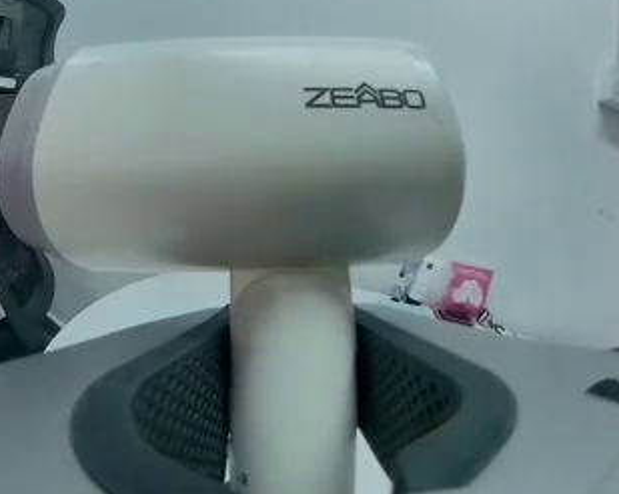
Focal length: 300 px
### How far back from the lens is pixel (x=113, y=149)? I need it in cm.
6

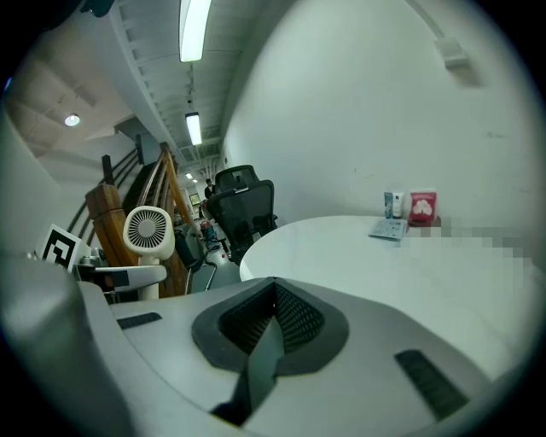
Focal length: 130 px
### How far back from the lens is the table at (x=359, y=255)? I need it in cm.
32

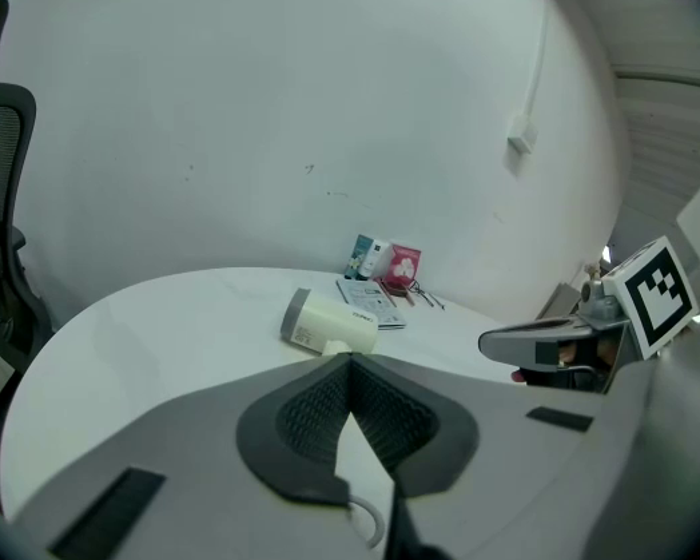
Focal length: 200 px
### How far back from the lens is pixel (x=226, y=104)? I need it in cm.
26

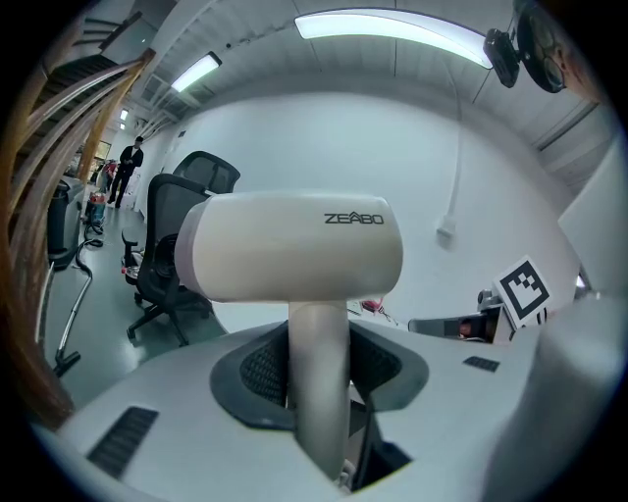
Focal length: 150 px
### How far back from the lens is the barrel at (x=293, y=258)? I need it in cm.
8

